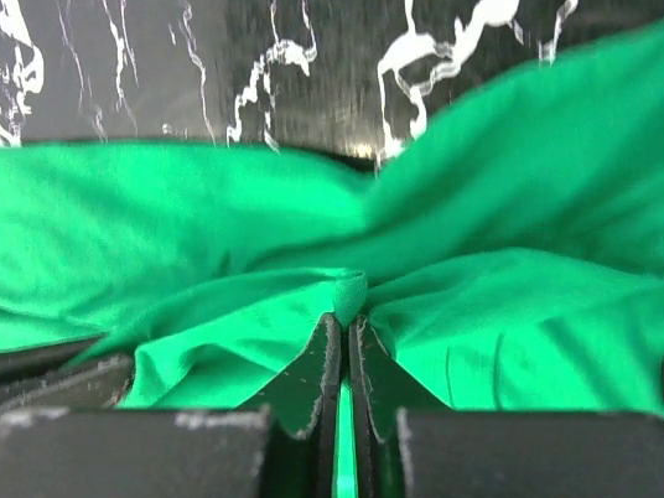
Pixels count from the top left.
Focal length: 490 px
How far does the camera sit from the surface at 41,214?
26.0 cm.

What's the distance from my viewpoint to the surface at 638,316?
15.2 cm.

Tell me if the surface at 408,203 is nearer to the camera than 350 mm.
Yes.

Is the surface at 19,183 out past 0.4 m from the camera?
No.

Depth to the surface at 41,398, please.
16.9 cm.

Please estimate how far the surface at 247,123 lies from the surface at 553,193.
11.8 cm.

